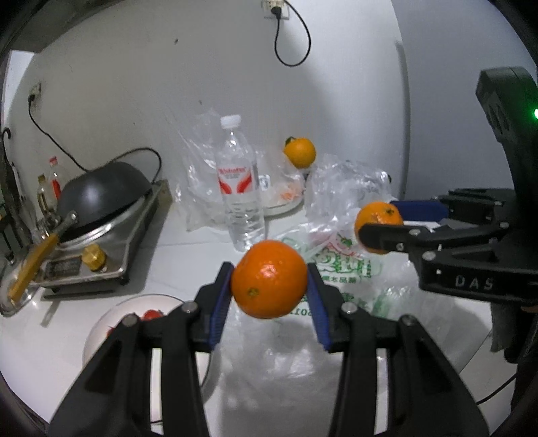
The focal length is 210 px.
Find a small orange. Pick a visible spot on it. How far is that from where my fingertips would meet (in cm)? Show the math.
Where the fingertips would meet: pixel (266, 270), depth ≈ 13.1 cm
Small orange: pixel (269, 279), depth ≈ 9.4 cm
Ahead = object depth − fingertip depth = 9.4 − 13.1 = -3.7 cm
Right of the fingertips ≈ 0.2 cm
Down from the fingertips ≈ -0.5 cm
Straight-line distance = √(ahead² + right² + down²) = √((-3.7)² + 0.2² + (-0.5)²) = 3.7 cm
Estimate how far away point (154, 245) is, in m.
0.405
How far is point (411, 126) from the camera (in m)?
0.500
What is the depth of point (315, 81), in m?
0.576
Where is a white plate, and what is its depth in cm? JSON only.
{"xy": [159, 302], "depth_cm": 22.7}
